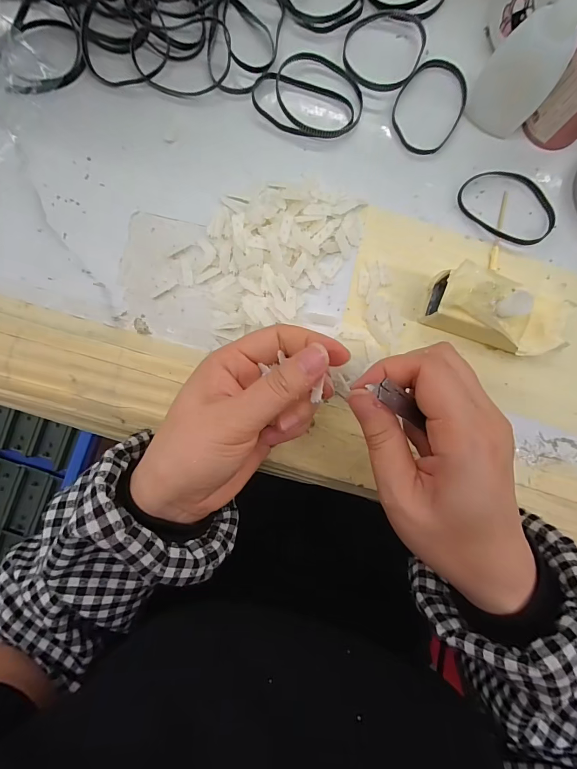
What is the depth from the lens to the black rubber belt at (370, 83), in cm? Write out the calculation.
Edges: (342, 51), (424, 51)
Physical size across the view ≈ 5.9 cm
Size in the image = 424 − 342 = 82 px
Focal length ≈ 360 px
Depth = focal length × physical size / size in the image = 360 × 5.9 / 82 = 25.9 cm
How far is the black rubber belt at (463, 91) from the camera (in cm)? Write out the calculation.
Edges: (451, 62), (407, 150)
Physical size across the view ≈ 7.1 cm
Size in the image = √((451 − 407)² + (150 − 62)²) = 98 px
Depth = focal length × physical size / size in the image = 360 × 7.1 / 98 = 26.1 cm
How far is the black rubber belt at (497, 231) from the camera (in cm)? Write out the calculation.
Edges: (458, 208), (553, 208)
Physical size across the view ≈ 6.8 cm
Size in the image = 553 − 458 = 95 px
Depth = focal length × physical size / size in the image = 360 × 6.8 / 95 = 25.8 cm
